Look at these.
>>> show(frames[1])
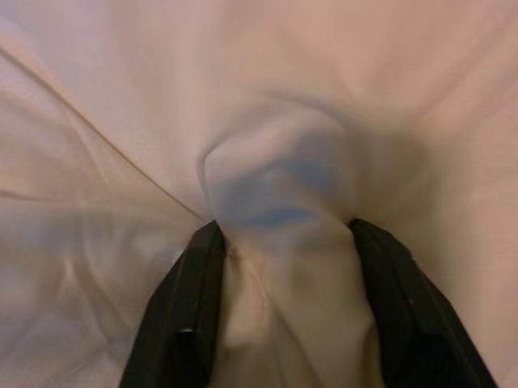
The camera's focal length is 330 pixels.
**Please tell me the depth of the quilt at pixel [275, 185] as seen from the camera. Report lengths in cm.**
About 9.0 cm

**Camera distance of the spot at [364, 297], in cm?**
About 8.1 cm

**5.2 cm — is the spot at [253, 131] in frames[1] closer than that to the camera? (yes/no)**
No

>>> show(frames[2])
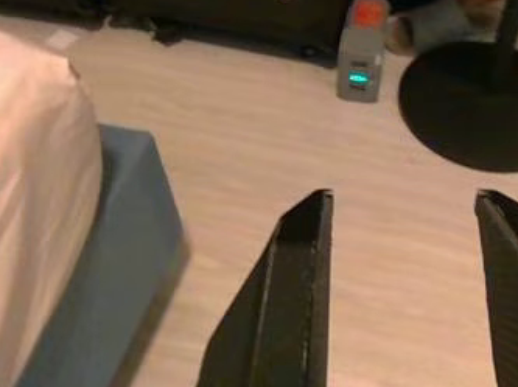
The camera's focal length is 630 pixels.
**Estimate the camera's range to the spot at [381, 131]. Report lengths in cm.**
About 109.0 cm

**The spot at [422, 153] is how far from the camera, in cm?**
About 105.4 cm

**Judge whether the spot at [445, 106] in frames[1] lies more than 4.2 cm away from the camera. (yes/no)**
Yes

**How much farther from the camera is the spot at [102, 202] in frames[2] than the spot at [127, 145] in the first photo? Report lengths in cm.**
56.3 cm

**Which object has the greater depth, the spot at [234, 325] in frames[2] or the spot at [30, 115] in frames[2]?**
The spot at [30, 115] in frames[2]

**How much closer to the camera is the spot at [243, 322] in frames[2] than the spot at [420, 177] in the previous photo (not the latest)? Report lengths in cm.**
2.3 cm

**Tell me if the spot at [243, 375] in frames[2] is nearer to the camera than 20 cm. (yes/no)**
Yes

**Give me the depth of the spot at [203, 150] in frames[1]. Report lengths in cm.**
About 9.8 cm

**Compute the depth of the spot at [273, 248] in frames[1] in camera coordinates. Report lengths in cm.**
About 9.2 cm

